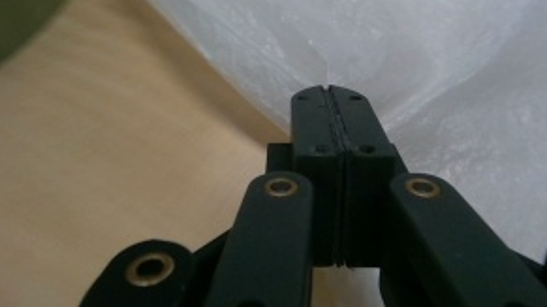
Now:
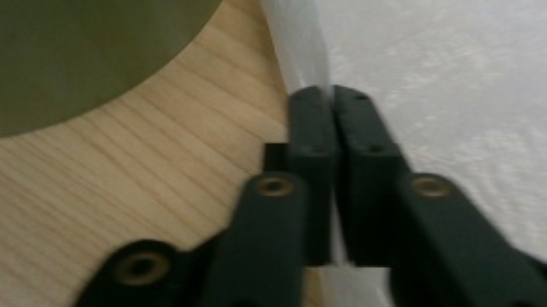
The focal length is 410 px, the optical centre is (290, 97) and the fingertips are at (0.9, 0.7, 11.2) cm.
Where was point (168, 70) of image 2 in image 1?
[30, 57]
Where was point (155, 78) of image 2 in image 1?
[17, 63]
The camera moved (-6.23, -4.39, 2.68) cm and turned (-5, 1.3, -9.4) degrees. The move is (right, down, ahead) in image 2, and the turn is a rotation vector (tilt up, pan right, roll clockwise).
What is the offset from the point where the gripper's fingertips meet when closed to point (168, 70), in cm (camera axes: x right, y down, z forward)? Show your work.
Same point in image 1: (30, 57)
Lens distortion: small
With the camera's turn undone = (30, 57) rotated by (5, -1.3, 9.4) degrees = (26, -25)
Shift in x = 26 - 168 = -142 px
Pixels from centre = 26 - 290 = -264 px
Depth = (focal length · move right - pixels from centre · move ahead) / shift = (410 · (-6.23) - (-264) · 2.68) / (-142) = (-2554.3 - (-707.52)) / (-142) = -1846.78 / (-142) = 13.0 cm
Right of the camera = (x - centre x) · depth / focal length = (168 - 290) · 13.0 / 410 = -3.9 cm
Down from the camera = (y - centre y) · depth / focal length = (70 - 97) · 13.0 / 410 = -0.9 cm
Offset = (right, down, depth) - fingertips = (-3.9, -0.9, 13.0) - (0.9, 0.7, 11.2) = (-4.8, -1.6, 1.8) cm
Between the fingers? no
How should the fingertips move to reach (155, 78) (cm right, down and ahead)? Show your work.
Same point in image 1: (17, 63)
Lens distortion: small
With the camera's turn undone = (17, 63) rotated by (5, -1.3, 9.4) degrees = (11, -21)
Shift in x = 11 - 155 = -144 px
Pixels from centre = 11 - 290 = -279 px
Depth = (focal length · move right - pixels from centre · move ahead) / shift = (410 · (-6.23) - (-279) · 2.68) / (-144) = (-2554.3 - (-747.72)) / (-144) = -1806.58 / (-144) = 12.5 cm
Right of the camera = (x - centre x) · depth / focal length = (155 - 290) · 12.5 / 410 = -4.1 cm
Down from the camera = (y - centre y) · depth / focal length = (78 - 97) · 12.5 / 410 = -0.6 cm
Offset = (right, down, depth) - fingertips = (-4.1, -0.6, 12.5) - (0.9, 0.7, 11.2) = (-5.0, -1.3, 1.3) cm
Between the fingers? no
